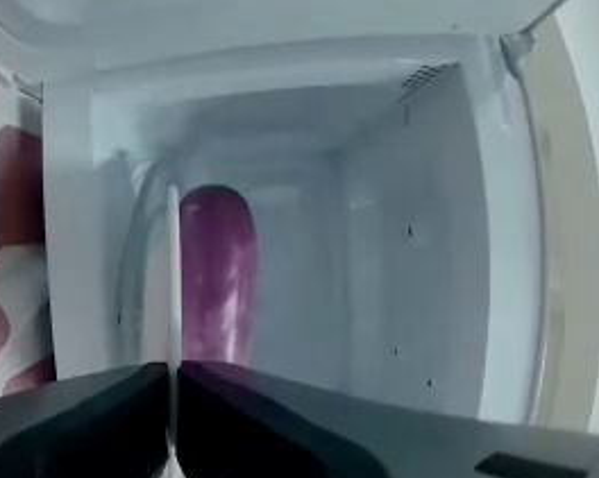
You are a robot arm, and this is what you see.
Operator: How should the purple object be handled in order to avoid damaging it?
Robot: It should be grasped gently around its rounded body and lifted without excessive pressure.
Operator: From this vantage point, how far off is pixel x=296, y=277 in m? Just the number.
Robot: 0.405
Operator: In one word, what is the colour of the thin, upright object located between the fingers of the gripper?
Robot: White
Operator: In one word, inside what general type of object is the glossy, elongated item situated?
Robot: Container
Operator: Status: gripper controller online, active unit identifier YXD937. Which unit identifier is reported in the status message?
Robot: The reported unit identifier is YXD937.
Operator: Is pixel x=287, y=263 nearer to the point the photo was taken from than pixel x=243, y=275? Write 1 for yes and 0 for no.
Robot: 0
